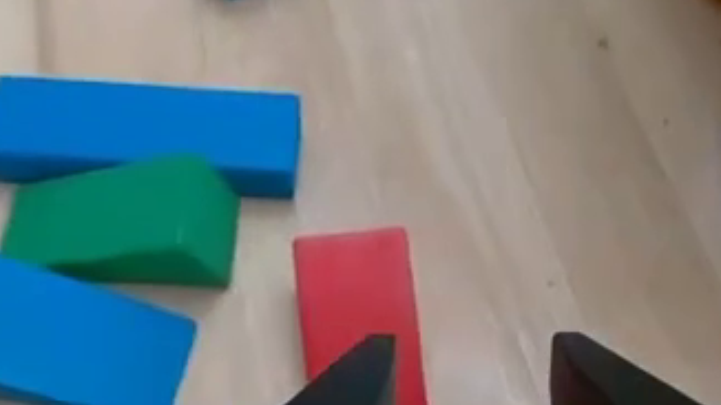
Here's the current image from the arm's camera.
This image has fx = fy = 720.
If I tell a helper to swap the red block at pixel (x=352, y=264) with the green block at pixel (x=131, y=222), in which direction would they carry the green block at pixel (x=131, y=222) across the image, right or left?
right
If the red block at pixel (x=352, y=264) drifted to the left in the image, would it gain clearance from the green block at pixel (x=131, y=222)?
no
